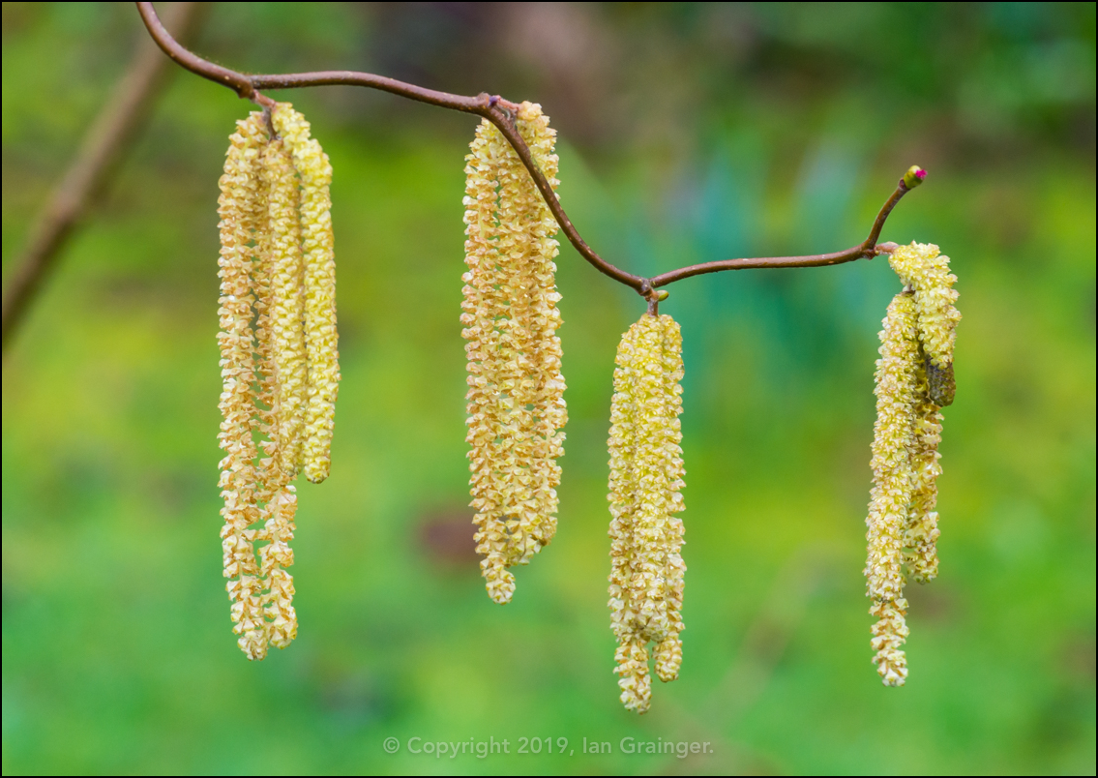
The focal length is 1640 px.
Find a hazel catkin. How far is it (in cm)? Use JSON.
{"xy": [271, 359], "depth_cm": 21.6}
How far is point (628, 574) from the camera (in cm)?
22.7
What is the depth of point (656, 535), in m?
0.222
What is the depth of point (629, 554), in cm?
22.8
